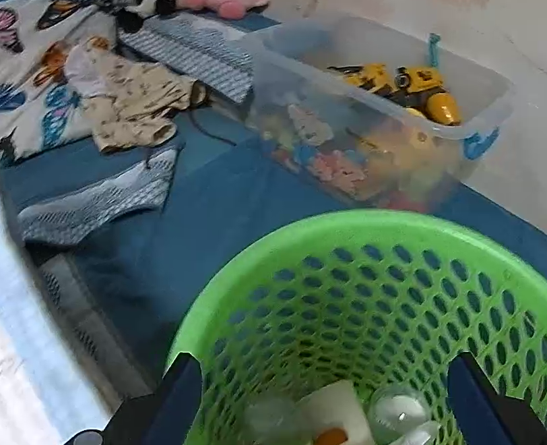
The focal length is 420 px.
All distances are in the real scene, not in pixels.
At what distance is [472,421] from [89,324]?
0.579 m

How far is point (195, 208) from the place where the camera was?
2.412 ft

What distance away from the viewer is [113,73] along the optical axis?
3.052ft

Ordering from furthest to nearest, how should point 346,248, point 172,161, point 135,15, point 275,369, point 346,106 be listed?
point 135,15
point 172,161
point 346,106
point 275,369
point 346,248

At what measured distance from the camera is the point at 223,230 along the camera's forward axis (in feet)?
2.289

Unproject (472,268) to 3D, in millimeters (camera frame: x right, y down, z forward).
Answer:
(148, 33, 285)

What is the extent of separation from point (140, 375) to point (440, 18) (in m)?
0.816

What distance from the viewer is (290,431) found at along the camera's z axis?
0.267m

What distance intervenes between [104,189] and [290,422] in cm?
63.3

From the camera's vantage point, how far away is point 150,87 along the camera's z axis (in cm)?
92.6

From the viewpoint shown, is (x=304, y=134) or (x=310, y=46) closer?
(x=304, y=134)

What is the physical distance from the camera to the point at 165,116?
0.936 meters

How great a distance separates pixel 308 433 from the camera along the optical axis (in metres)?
0.266

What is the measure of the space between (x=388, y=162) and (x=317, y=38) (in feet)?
1.315

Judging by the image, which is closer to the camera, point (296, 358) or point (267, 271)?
point (267, 271)

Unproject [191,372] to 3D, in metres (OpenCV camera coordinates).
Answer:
(-0.023, 0.040, 0.106)

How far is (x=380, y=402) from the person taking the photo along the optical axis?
383mm

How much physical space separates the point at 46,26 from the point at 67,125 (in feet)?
1.002

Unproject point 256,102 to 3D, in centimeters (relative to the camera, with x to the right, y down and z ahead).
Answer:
(-3.6, -23.3, 78.6)

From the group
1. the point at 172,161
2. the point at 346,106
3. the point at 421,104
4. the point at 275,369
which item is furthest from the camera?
the point at 172,161

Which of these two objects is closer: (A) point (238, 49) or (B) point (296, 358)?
(B) point (296, 358)

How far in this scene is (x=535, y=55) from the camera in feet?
1.988

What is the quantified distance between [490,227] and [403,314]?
1.646ft
